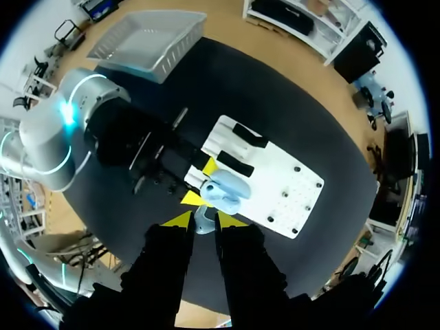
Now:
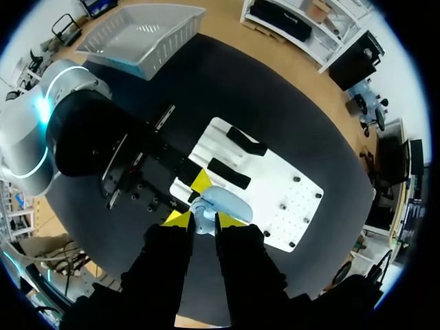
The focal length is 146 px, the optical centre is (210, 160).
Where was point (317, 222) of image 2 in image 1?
[318, 210]
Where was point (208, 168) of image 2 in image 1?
[217, 159]
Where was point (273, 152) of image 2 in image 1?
[274, 144]
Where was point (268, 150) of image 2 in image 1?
[269, 142]
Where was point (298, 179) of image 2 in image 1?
[299, 169]
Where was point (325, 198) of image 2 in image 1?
[326, 187]
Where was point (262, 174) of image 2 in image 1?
[265, 164]
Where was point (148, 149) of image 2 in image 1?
[167, 143]
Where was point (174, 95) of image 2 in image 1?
[186, 96]
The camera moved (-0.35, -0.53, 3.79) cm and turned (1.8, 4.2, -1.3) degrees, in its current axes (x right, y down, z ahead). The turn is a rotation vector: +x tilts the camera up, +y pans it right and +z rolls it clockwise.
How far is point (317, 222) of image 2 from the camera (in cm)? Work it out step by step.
Match in image 1: (318, 210)
Lens distortion: too large to triangulate
Estimated depth: about 25.7 cm
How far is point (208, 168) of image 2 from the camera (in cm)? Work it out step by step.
Match in image 1: (217, 159)
Lens distortion: small
Without the rotation = (217, 159) rotated by (-1.8, -4.2, 1.3) degrees = (206, 164)
Parallax in y = 164 - 168 = -4 px, too small to triangulate
Estimated depth: about 22.5 cm
